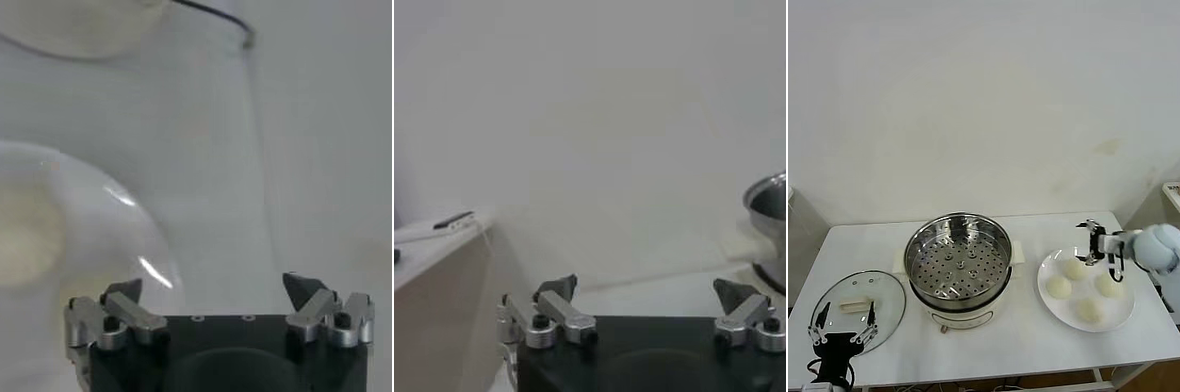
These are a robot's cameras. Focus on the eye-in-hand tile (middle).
whether the spot at column 672, row 152 is farther from the viewer than the spot at column 758, row 204
Answer yes or no. yes
quick q: the spot at column 528, row 74 under 100 centimeters from the cam? Answer yes or no. yes
Calculate the distance from the spot at column 672, row 152 to the spot at column 691, row 264. Report lengths in cm. A rough figure will do. Number only. 23
What depth would a depth sensor at the camera report for the spot at column 691, row 264? Report lengths in cm. A rough figure will do. Number only. 71
